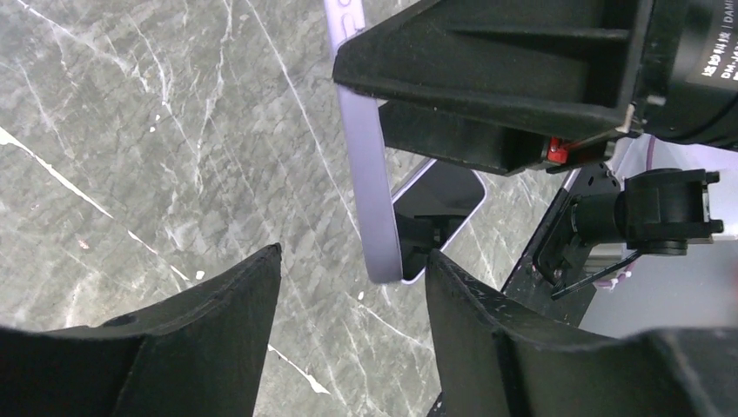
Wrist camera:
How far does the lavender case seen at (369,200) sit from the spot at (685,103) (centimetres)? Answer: About 12.0 centimetres, straight-line.
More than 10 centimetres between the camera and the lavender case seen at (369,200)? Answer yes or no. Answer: yes
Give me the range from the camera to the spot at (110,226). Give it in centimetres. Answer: About 27.7 centimetres from the camera.
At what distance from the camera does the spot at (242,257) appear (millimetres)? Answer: 314 millimetres from the camera.
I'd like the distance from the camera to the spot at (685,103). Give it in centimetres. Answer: Close to 13.4 centimetres.
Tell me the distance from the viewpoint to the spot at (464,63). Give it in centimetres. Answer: That's 11.3 centimetres.
